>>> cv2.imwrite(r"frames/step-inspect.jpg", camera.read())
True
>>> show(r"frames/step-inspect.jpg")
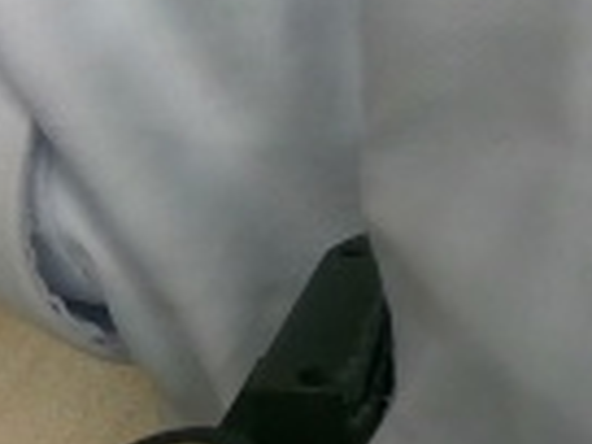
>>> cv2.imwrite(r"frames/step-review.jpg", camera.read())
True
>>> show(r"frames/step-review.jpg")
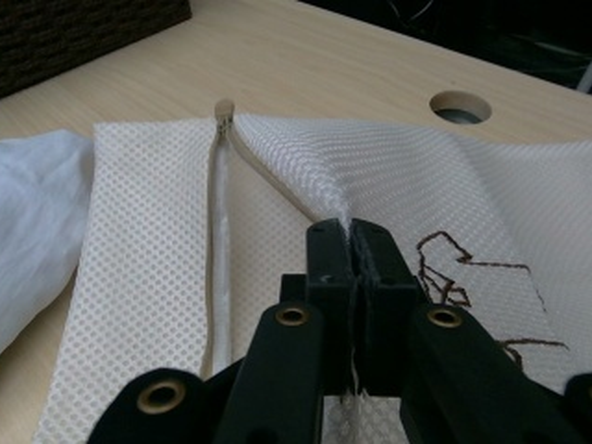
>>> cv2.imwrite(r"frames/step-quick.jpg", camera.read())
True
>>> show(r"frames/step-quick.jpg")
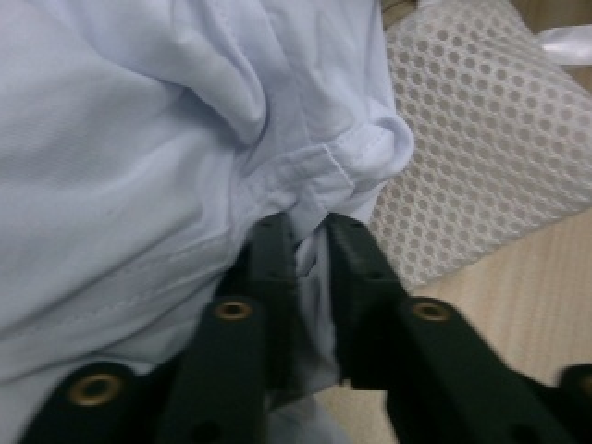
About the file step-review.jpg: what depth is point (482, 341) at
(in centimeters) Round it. 6 cm.
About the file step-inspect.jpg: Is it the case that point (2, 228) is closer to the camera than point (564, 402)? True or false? False.
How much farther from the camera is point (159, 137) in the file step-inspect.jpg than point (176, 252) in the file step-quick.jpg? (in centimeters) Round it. 3 cm.
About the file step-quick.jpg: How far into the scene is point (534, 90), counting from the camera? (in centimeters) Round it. 9 cm.
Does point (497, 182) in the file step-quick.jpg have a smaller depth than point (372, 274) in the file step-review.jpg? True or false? False.
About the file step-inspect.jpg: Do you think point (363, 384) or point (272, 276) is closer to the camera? Point (363, 384).
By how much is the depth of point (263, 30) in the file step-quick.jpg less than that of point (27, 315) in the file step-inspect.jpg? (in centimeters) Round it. 3 cm.
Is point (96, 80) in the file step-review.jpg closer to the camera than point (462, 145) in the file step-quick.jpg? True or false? False.
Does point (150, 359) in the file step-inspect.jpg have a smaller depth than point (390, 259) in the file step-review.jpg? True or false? False.
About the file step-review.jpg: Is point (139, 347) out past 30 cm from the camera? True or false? False.
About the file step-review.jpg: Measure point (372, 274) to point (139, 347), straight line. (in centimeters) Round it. 13 cm.
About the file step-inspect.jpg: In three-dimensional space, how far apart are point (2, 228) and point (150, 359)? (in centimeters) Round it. 2 cm.
